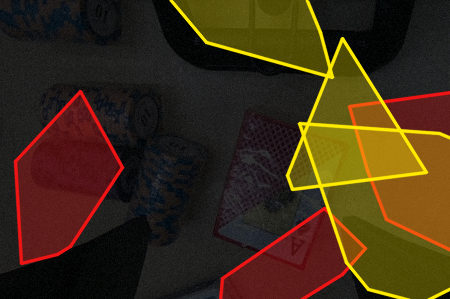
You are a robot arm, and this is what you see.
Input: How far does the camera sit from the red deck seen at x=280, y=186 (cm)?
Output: About 20.9 cm.
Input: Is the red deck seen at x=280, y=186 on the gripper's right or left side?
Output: Right.
